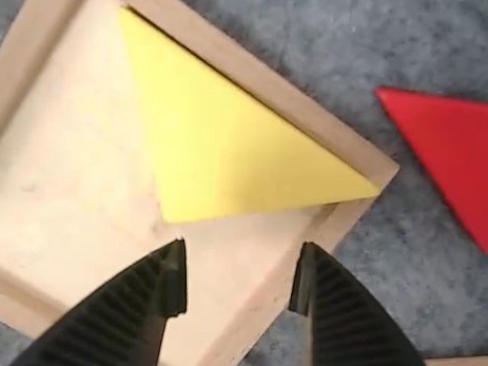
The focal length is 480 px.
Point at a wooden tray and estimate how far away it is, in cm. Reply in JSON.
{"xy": [5, 85], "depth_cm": 15.4}
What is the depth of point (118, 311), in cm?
9.8
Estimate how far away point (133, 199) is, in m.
0.17
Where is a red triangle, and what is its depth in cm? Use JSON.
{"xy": [480, 165], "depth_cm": 15.7}
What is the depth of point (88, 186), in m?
0.16
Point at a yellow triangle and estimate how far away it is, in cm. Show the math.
Pixel: (217, 148)
Endpoints: (165, 219), (252, 97)
Apparent size = sqrt((252 - 165)^2 + (219 - 97)^2) = 150 px
True size ≈ 5.0 cm
Depth = focal length * true size / apparent size = 480 * 5.0 / 150 = 16.0 cm
